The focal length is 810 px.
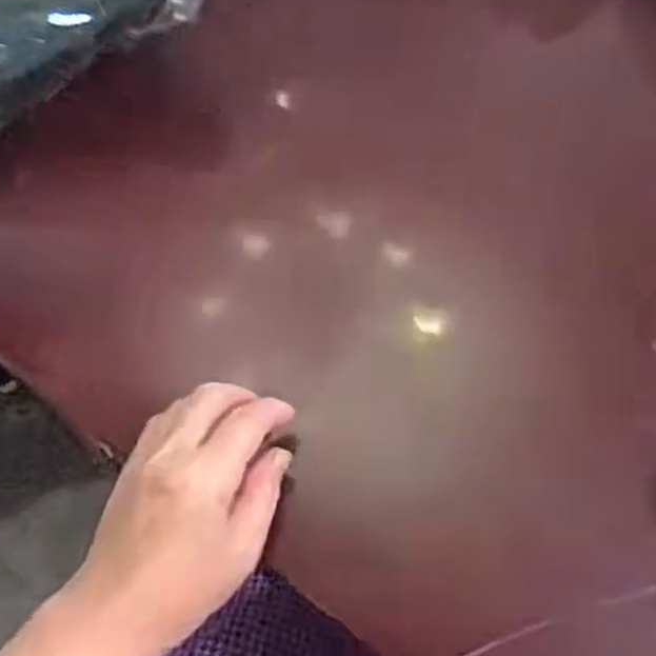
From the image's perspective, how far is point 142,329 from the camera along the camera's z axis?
32.23 inches

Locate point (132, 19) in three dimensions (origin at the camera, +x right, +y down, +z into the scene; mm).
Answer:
(-117, -185, 483)

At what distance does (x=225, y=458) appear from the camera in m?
0.379

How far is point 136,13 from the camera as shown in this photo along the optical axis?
482mm

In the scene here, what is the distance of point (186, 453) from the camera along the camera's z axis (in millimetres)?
375

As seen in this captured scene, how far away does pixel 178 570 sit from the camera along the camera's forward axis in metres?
0.361

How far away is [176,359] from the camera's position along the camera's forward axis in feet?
2.713

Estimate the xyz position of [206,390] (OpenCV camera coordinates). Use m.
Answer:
(-0.060, 0.030, 0.413)

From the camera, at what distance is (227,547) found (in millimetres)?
373

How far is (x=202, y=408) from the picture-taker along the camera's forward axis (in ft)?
1.308

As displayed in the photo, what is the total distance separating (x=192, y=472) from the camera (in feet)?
1.207

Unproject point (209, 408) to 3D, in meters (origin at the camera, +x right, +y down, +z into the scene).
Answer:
(-0.057, 0.038, 0.400)
